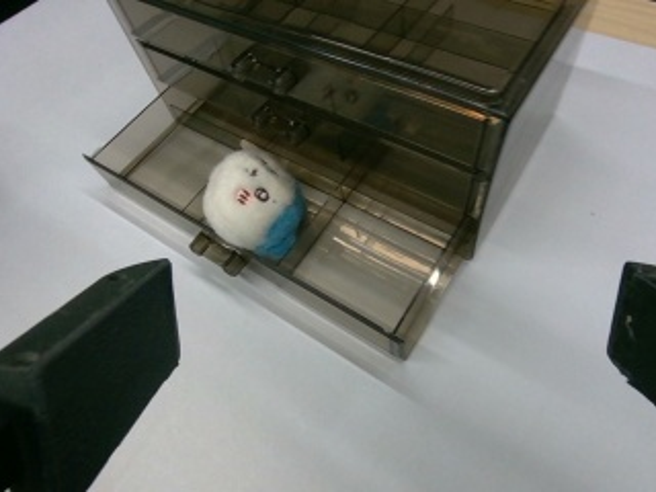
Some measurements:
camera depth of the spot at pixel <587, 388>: 20 centimetres
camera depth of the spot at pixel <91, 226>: 29 centimetres
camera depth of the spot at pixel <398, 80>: 17 centimetres
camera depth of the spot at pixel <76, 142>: 34 centimetres
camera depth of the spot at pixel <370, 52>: 18 centimetres
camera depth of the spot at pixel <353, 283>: 24 centimetres
